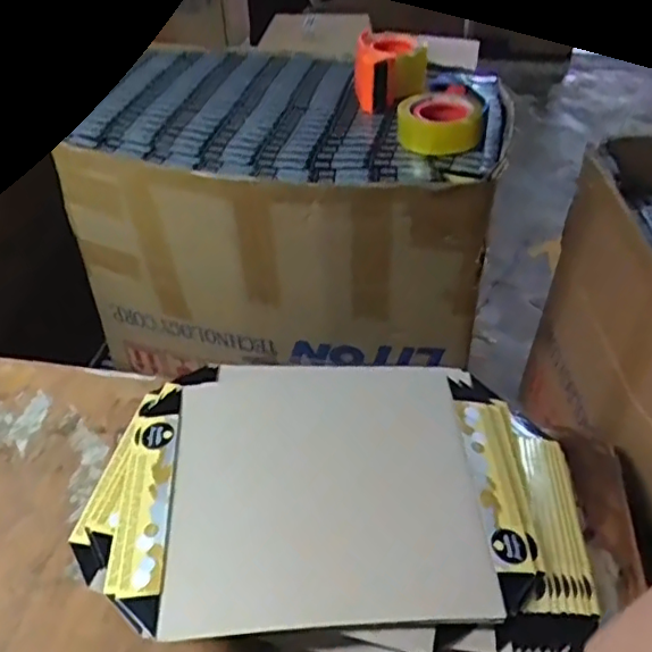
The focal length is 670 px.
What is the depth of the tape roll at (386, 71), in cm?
97.4
